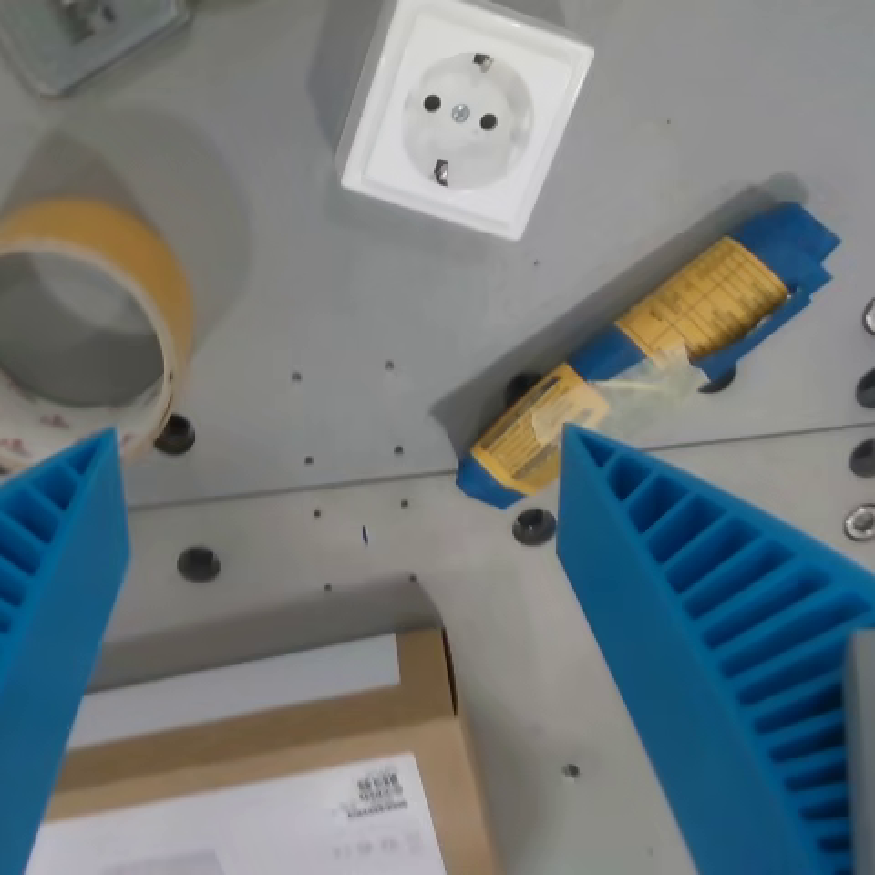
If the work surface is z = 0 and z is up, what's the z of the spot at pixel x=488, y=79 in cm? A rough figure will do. Roughly 4 centimeters
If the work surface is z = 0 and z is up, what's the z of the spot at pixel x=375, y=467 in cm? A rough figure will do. Roughly 0 centimeters
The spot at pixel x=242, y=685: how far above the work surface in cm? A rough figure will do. Roughly 2 centimeters
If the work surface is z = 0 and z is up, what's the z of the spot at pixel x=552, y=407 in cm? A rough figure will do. Roughly 3 centimeters
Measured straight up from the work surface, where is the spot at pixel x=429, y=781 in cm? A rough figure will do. Roughly 6 centimeters
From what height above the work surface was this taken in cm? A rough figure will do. Roughly 39 centimeters
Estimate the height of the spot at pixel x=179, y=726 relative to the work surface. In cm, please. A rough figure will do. Roughly 4 centimeters
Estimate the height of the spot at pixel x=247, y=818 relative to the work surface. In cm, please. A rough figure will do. Roughly 6 centimeters
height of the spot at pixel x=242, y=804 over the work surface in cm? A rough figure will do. Roughly 6 centimeters
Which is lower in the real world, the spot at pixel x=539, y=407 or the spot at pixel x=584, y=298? The spot at pixel x=584, y=298
